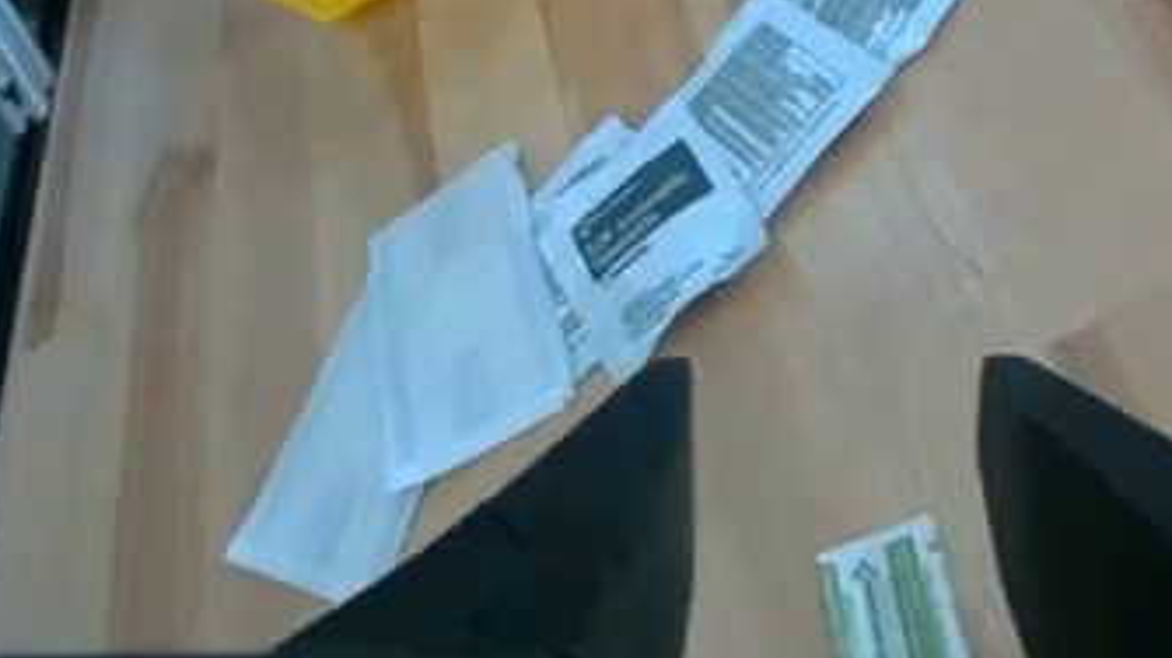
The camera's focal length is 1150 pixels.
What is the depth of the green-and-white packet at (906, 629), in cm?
21.5
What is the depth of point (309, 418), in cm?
30.4
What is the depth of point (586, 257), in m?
0.278
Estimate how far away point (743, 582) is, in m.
0.223
